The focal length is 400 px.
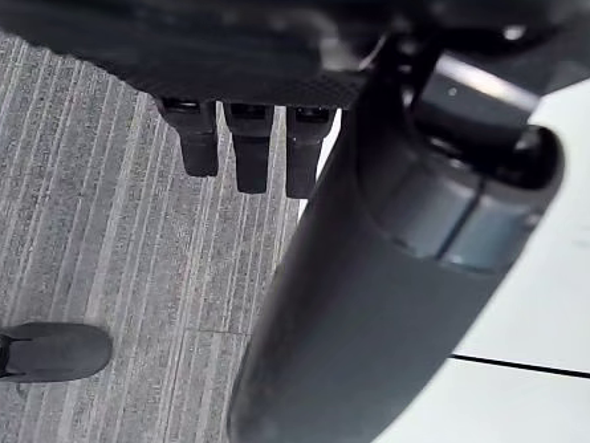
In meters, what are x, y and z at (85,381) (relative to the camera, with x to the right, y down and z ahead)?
(-0.276, 0.210, 0.555)

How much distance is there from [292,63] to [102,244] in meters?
0.59

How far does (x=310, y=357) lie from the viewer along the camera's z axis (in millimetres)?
64

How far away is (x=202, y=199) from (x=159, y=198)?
0.213 ft

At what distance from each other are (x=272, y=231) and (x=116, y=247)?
0.808 feet

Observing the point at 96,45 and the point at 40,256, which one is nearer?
the point at 96,45

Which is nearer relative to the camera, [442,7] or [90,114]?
[442,7]

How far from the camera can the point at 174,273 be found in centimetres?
62.4

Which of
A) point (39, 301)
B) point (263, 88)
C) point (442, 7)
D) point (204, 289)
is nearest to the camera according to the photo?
point (442, 7)

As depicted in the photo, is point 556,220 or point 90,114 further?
point 90,114

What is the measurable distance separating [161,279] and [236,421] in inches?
22.14

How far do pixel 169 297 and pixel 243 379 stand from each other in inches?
22.37

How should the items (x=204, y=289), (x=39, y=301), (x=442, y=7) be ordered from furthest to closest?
(x=204, y=289) → (x=39, y=301) → (x=442, y=7)

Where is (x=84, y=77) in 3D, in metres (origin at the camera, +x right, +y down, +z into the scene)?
(-0.311, -0.213, 0.601)

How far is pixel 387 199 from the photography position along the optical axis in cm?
4.9

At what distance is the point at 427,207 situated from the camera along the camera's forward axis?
4.7 cm

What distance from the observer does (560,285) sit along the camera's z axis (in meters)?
0.26

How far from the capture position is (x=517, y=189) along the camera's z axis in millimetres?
46

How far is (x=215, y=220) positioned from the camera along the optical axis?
26.18 inches

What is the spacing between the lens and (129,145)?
619 mm

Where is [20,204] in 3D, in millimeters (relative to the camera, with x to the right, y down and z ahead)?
(-358, -22, 543)

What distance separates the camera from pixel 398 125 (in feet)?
0.16

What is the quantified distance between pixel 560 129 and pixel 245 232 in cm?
49.9
